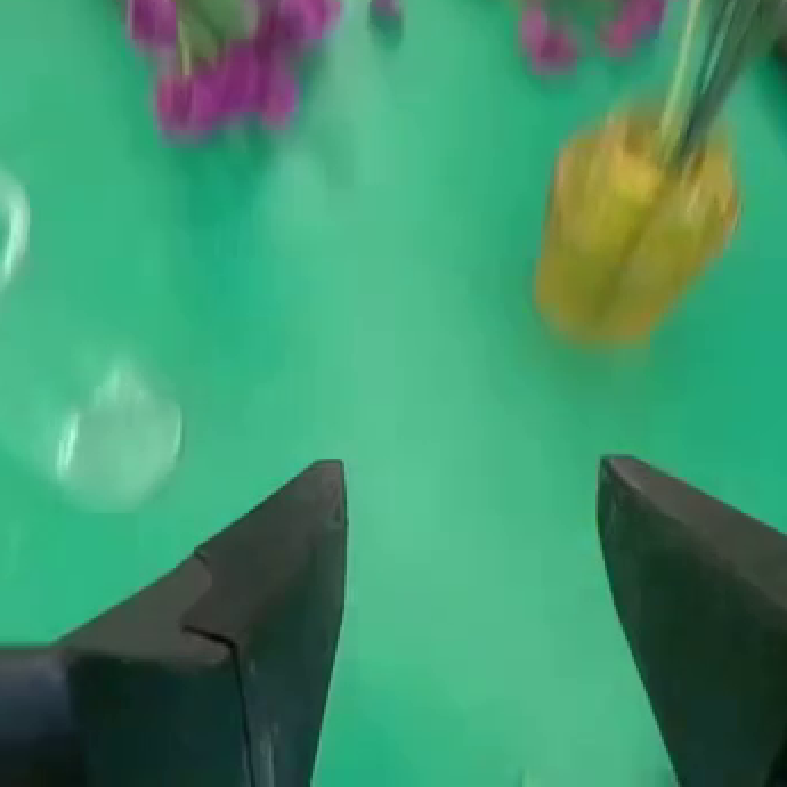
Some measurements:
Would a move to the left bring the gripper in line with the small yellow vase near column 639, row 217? Nope
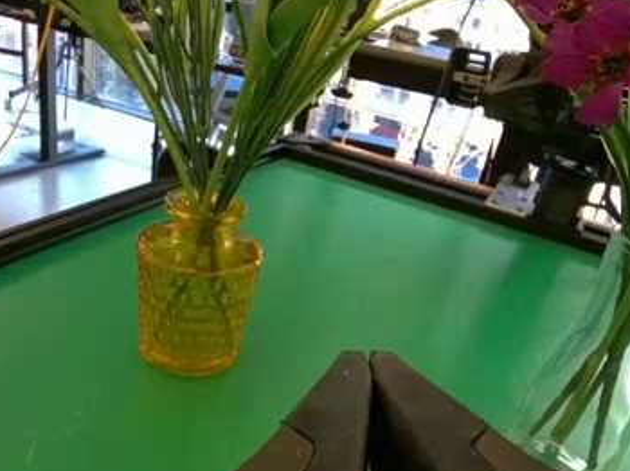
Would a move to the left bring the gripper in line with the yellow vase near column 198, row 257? Yep
